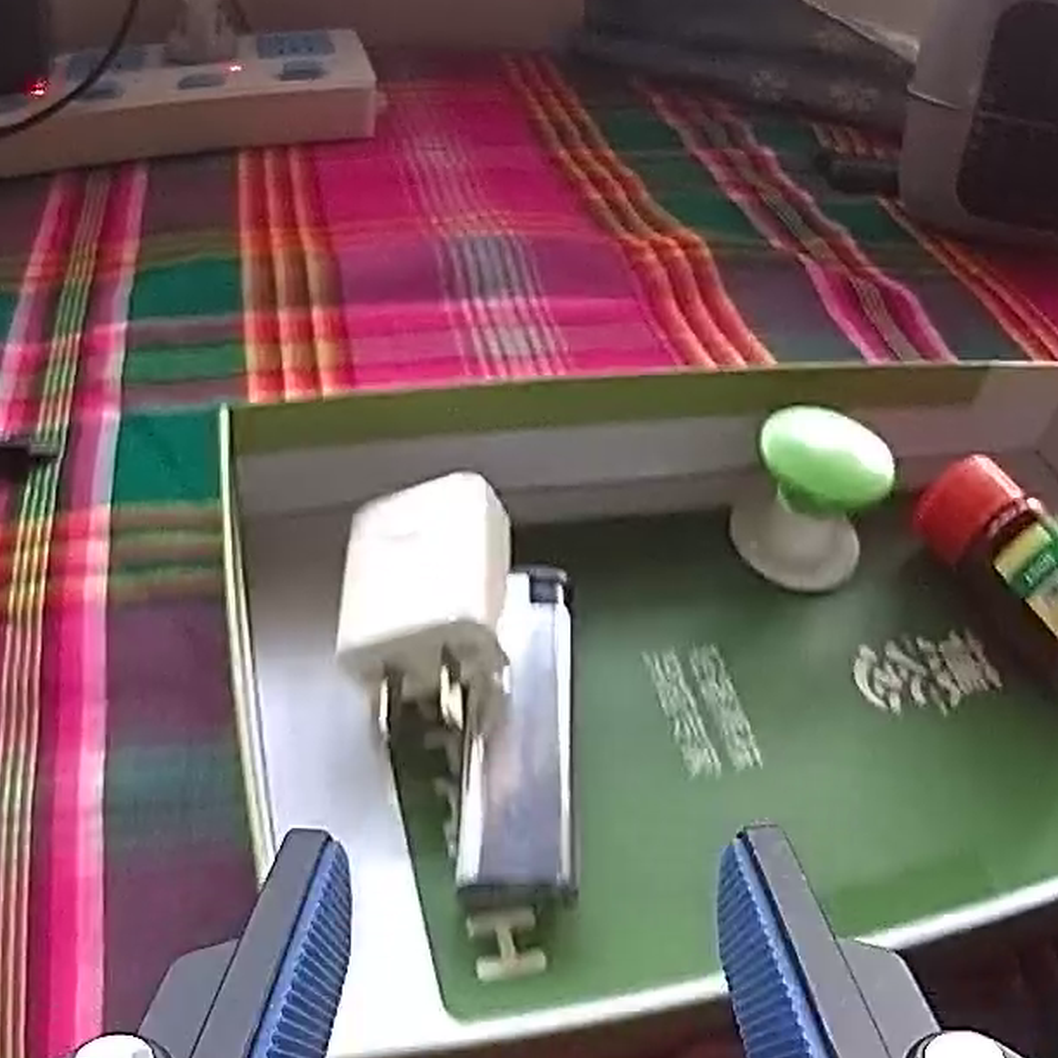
If I tell someone to run a cable straight from the camera to one object, which needs less cable, the white power strip or the small red-capped bottle @ x=1024, y=576? Return JSON. -> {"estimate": "the small red-capped bottle"}
If the image is read out row by row starting from the top, is the white power strip reached after the small red-capped bottle @ x=1024, y=576? Return JSON. -> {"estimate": "no"}
If this photo were printed on thin paper, held up to a light and viewed from the back, on which side would the grey heater be: right or left? Return JSON. -> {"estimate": "left"}
If someone blew on the grey heater from the side facing away from the middle of the photo, which way would it drift in the image, right or left? Return JSON. -> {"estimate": "left"}
If the image centre were the origin and the x-axis pointed left, would the white power strip's x value be positive or negative? Return JSON. -> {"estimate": "positive"}
Which half of the frame is the worse place to drop a tool that must not touch the white power strip, left or right? Return JSON. -> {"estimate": "left"}
